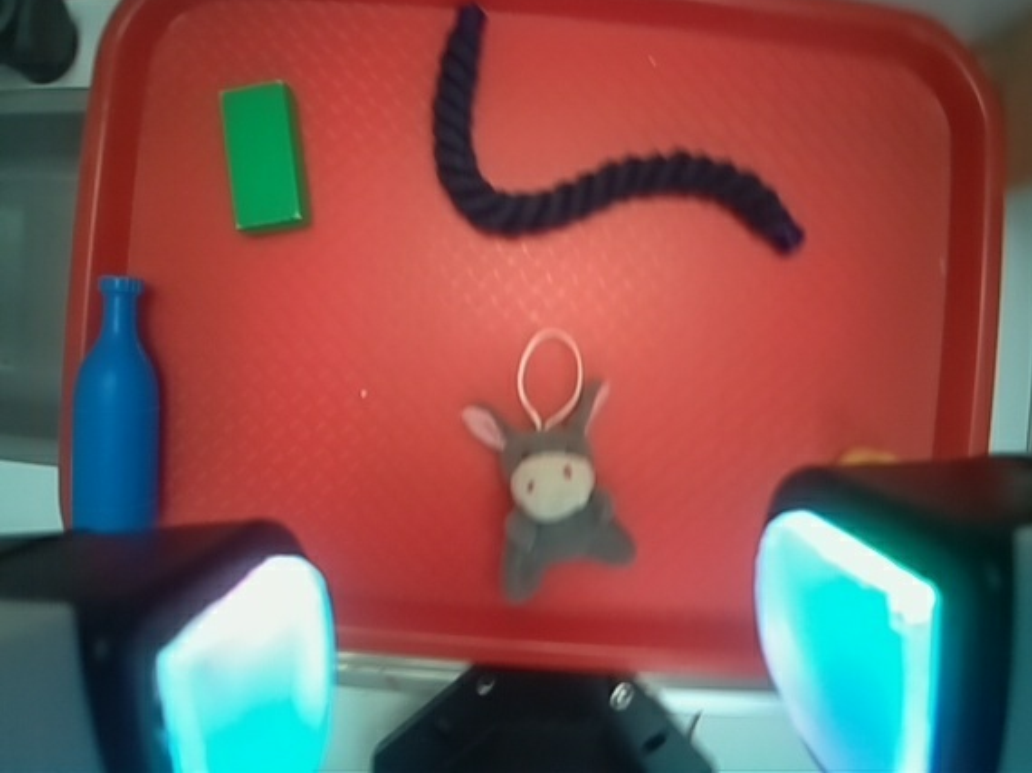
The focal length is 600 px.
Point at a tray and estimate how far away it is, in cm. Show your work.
Location: (323, 352)
Edges: (73, 270), (993, 356)
Size in pixels = sqrt((993 - 73)**2 + (356 - 270)**2) = 924 px
True size ~ 40.6 cm
Depth = focal length * true size / size in pixels = 600 * 40.6 / 924 = 26.4 cm
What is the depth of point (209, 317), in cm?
25.3
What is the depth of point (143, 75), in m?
0.25
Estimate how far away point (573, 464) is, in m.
0.23
